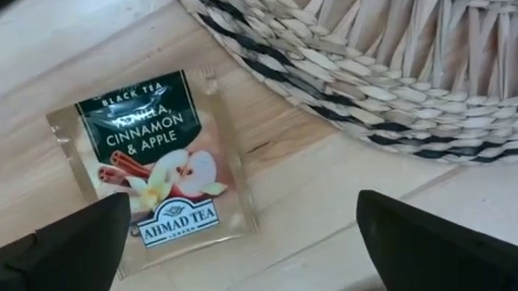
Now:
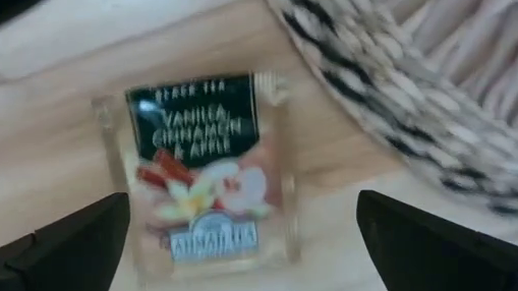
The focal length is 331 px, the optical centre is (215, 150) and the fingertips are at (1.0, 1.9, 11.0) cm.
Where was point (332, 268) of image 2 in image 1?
[290, 231]
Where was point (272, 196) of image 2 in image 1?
[222, 176]
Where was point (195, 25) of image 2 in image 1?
[127, 37]
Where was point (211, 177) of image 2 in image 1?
[164, 168]
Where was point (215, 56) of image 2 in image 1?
[149, 61]
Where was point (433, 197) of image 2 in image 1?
[368, 154]
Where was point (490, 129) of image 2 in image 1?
[400, 86]
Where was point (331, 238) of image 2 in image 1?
[283, 205]
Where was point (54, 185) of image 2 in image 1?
[28, 199]
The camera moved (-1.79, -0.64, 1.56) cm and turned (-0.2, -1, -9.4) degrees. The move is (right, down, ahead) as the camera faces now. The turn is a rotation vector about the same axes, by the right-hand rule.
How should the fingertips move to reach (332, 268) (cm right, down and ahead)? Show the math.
Same point in image 1: (290, 231)
Lens distortion: small
With the camera's turn undone = (290, 231) rotated by (0.2, 1, 9.4) degrees = (282, 242)
Disparity in x = 282 - 332 = -50 px
Pixels from centre = 282 - 215 = 67 px
Depth = (focal length * move right - pixels from centre * move ahead) / disparity = (331 * (-1.79) - 67 * 1.56) / (-50) = (-592.49 - 104.52) / (-50) = -697.01 / (-50) = 13.9 cm
Right of the camera = (x - centre x) * depth / focal length = (332 - 215) * 13.9 / 331 = 4.9 cm
Down from the camera = (y - centre y) * depth / focal length = (268 - 150) * 13.9 / 331 = 5.0 cm
From the fingertips = (right, down, depth) - fingertips = (4.9, 5.0, 13.9) - (1.0, 1.9, 11.0) = (3.9, 3.1, 2.9) cm
Between the fingers? no
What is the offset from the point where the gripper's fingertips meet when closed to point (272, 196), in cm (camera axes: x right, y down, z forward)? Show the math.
Same point in image 1: (222, 176)
Lens distortion: small
With the camera's turn undone = (222, 176) rotated by (0.2, 1, 9.4) degrees = (224, 176)
Disparity in x = 224 - 272 = -48 px
Pixels from centre = 224 - 215 = 9 px
Depth = (focal length * move right - pixels from centre * move ahead) / disparity = (331 * (-1.79) - 9 * 1.56) / (-48) = (-592.49 - 14.04) / (-48) = -606.53 / (-48) = 12.6 cm
Right of the camera = (x - centre x) * depth / focal length = (272 - 215) * 12.6 / 331 = 2.2 cm
Down from the camera = (y - centre y) * depth / focal length = (196 - 150) * 12.6 / 331 = 1.8 cm
From the fingertips = (right, down, depth) - fingertips = (2.2, 1.8, 12.6) - (1.0, 1.9, 11.0) = (1.2, -0.1, 1.6) cm
Between the fingers? no
